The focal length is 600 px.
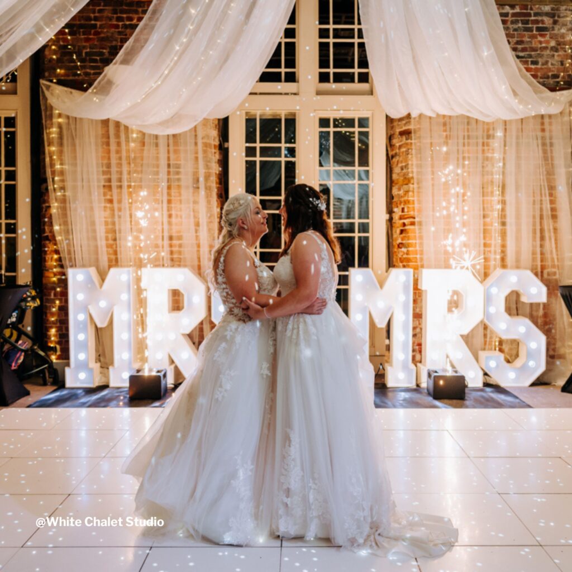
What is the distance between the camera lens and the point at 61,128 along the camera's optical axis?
5484 mm

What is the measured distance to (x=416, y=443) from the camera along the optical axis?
3.77 meters

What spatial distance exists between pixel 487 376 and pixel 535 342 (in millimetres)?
564

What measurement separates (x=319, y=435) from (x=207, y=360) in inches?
24.5

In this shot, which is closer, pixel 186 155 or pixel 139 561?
pixel 139 561

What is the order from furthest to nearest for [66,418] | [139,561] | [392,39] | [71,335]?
[71,335], [66,418], [392,39], [139,561]

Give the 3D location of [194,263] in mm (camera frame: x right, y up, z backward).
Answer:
(-847, 209, -5520)

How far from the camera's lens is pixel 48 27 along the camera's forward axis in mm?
2664

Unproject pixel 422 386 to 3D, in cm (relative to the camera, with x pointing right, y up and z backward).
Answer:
(121, -90, -532)

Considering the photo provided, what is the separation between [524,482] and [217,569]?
1.72 metres

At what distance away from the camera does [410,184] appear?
18.4ft

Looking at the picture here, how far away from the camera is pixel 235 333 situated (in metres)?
2.74

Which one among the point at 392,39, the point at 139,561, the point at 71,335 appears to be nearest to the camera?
the point at 139,561

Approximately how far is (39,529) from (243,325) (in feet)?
4.12

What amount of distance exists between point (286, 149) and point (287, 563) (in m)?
4.24

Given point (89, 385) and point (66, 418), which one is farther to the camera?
point (89, 385)

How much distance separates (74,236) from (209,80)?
2346 millimetres

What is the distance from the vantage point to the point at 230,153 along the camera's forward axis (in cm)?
577

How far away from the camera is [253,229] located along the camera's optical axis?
2824mm

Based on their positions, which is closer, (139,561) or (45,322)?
(139,561)

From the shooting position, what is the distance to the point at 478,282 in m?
5.28

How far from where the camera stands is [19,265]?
569 centimetres

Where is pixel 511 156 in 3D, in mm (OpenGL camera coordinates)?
(2079, 1193, -5523)
